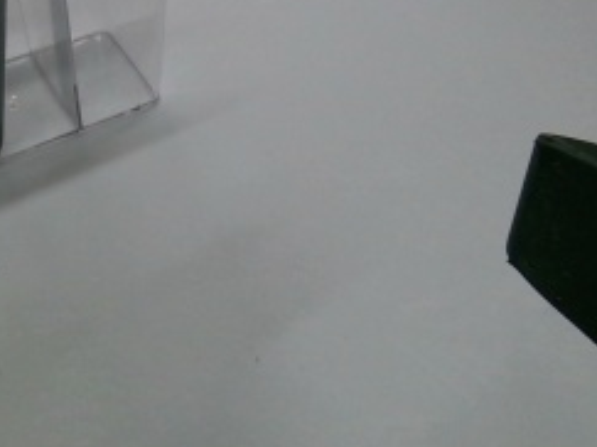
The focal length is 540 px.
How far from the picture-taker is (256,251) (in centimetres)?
21.7

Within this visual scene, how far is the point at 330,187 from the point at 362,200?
0.015 m

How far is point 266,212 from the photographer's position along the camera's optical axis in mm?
228

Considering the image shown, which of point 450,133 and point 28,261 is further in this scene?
point 450,133

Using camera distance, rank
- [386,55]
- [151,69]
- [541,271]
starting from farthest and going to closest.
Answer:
[386,55], [151,69], [541,271]

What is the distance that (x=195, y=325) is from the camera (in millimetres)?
194

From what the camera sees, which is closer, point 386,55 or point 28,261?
point 28,261

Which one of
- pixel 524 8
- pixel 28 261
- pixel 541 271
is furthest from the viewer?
pixel 524 8

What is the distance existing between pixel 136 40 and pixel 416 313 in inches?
6.08

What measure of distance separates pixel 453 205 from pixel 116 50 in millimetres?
162

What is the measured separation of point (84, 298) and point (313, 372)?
8.7 cm

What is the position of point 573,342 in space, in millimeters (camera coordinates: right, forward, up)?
(107, 232, -47)

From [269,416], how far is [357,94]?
168 mm

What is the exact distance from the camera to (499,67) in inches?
12.53

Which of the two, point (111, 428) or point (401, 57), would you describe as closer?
point (111, 428)

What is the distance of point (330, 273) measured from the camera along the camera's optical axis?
22.0 centimetres

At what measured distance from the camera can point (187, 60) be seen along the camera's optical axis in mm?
264

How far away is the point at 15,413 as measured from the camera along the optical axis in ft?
0.533

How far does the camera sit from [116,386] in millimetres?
176

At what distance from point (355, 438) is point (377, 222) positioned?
0.090m

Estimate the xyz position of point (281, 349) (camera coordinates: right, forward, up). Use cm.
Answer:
(-0.7, 19.8, -4.6)

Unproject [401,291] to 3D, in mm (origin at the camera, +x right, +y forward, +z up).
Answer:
(40, 224, -27)

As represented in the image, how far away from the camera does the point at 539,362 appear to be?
223mm
